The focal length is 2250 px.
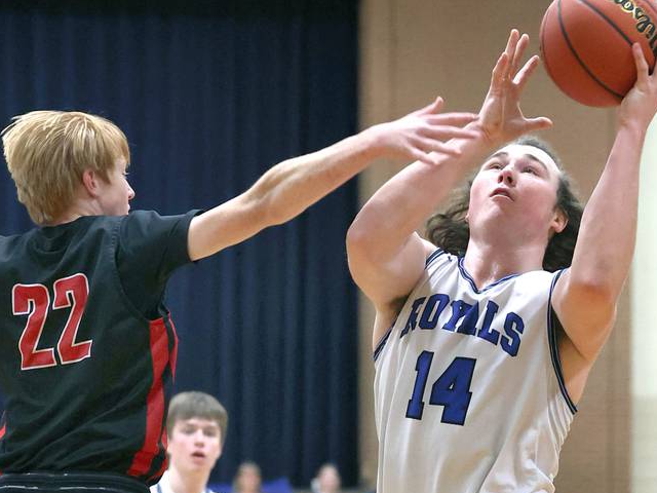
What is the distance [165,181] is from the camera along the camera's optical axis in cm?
2061

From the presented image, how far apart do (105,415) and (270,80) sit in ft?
51.6

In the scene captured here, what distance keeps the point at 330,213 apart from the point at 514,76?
47.9ft

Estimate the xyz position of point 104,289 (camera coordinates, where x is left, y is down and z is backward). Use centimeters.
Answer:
(53, 10, -529)

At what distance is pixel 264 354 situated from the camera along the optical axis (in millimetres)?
20435

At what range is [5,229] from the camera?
20.4 meters

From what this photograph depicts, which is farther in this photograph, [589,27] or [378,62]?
[378,62]

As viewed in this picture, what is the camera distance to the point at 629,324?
61.5 ft

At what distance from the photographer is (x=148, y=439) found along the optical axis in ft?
17.4

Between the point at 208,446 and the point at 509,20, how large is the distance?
9.92m

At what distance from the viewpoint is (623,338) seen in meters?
18.7

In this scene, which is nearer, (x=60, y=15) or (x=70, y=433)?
(x=70, y=433)

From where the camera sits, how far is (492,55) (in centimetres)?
1928

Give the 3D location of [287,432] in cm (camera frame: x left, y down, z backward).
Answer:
(37, 169, -2033)

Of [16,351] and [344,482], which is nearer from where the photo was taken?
[16,351]

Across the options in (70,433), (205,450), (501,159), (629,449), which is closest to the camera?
(70,433)

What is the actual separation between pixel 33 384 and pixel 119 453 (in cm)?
33

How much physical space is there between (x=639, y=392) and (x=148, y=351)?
13.6 meters

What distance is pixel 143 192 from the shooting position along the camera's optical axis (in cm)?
2052

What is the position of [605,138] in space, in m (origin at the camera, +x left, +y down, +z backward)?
(-2.34, -0.91, -18.99)

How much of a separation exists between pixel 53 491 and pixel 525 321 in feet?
4.64

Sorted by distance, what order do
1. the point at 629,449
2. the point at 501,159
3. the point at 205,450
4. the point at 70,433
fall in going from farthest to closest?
the point at 629,449
the point at 205,450
the point at 501,159
the point at 70,433

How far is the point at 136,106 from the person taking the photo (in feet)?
67.8
